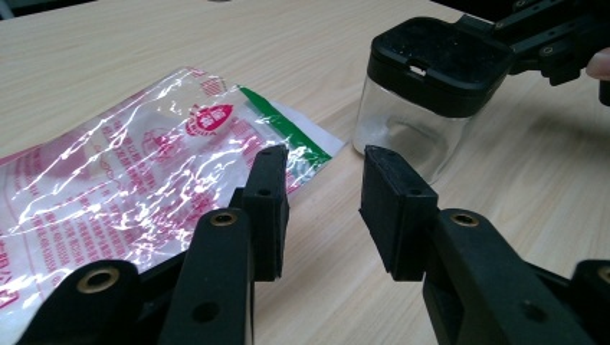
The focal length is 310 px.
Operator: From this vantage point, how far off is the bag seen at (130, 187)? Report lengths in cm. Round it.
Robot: ~16 cm
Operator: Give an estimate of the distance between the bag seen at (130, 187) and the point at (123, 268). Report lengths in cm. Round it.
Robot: ~12 cm
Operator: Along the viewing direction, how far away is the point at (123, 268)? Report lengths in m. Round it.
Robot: ~0.06 m
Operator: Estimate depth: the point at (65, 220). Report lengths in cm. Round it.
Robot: ~15 cm
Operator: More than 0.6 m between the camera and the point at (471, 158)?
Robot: no
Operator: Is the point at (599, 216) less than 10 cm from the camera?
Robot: no
